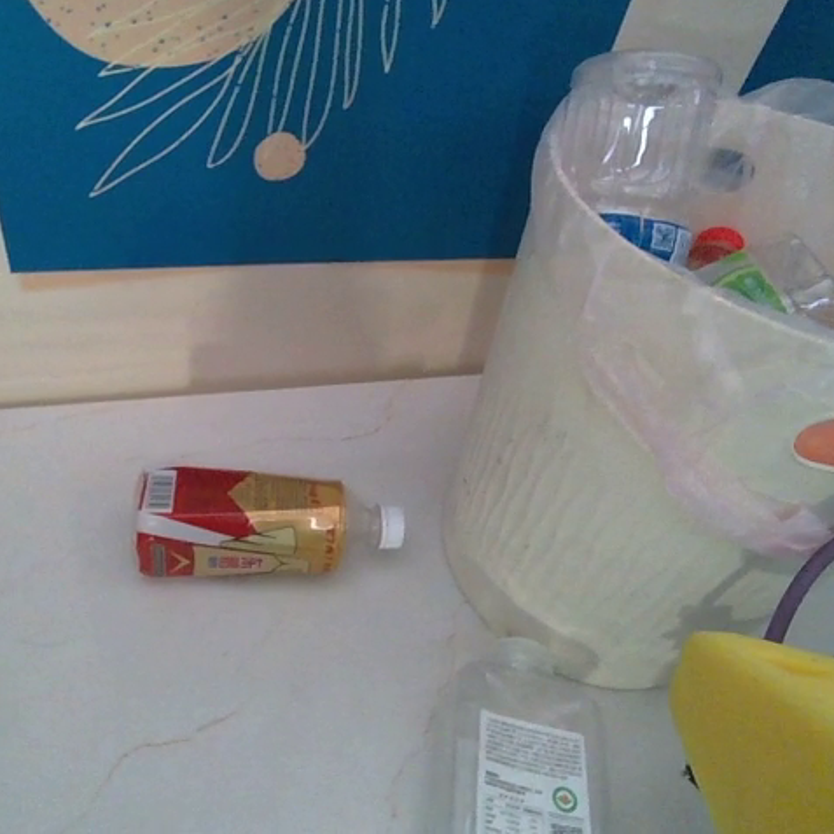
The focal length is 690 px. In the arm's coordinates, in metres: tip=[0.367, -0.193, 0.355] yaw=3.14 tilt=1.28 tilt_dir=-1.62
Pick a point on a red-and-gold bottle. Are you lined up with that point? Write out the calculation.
Red-and-gold bottle: at (240, 523)
Where the gripper would land if lowered straight down: below the picture
Gap right in the picture: about -0.017 m
Gap up in the picture: about 0.232 m
Picture right, in the arm's axes = (cos(yaw), sin(yaw)) = (cos(3.14), sin(3.14)) = (-1.000, 0.002)
Picture up, in the arm's axes = (-sin(yaw), cos(yaw)) = (-0.002, -1.000)
Move = gap right * picture right + gap up * picture up = -0.017 * (-1.000, 0.002) + 0.232 * (-0.002, -1.000) = (0.017, -0.232) m
New position = tip + move = (0.367, -0.193) + (0.017, -0.232) = (0.384, -0.425) m
Distance to move = sqrt(0.017^2 + (-0.232)^2) = 0.233 m
Lined up (within 0.02 m)? 0.233 >= 0.02, so no
